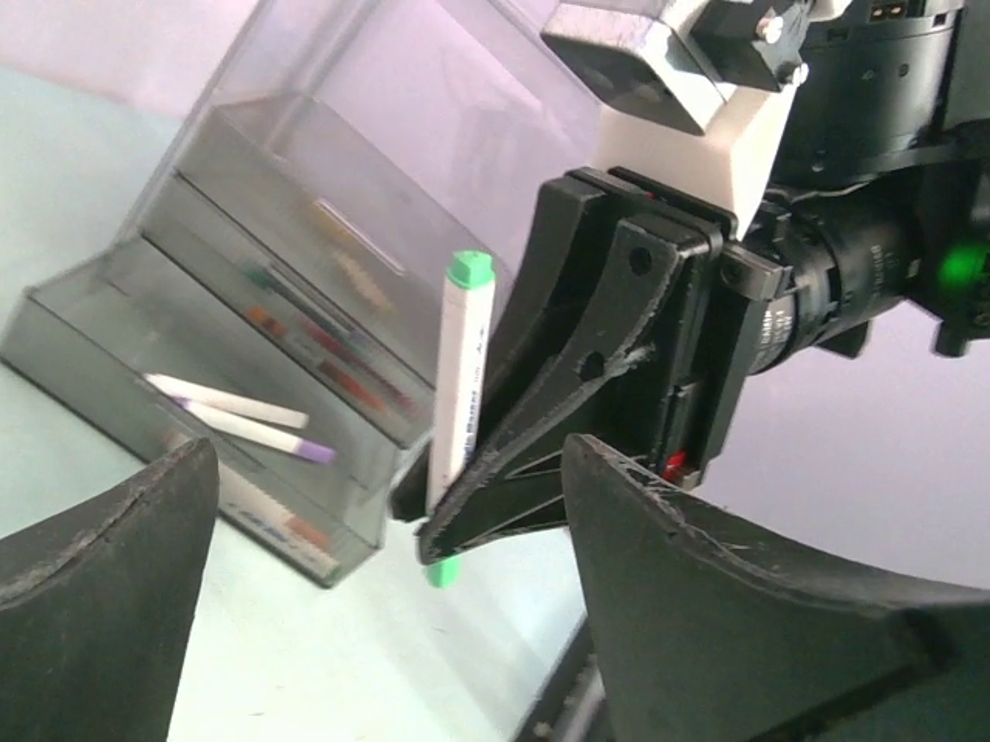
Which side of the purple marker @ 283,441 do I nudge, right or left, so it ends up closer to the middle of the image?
left
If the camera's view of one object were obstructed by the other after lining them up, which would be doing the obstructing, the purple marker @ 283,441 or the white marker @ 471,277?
the white marker
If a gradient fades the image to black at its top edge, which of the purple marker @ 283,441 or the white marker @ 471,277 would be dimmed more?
the white marker
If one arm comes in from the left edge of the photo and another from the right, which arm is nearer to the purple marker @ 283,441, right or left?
left
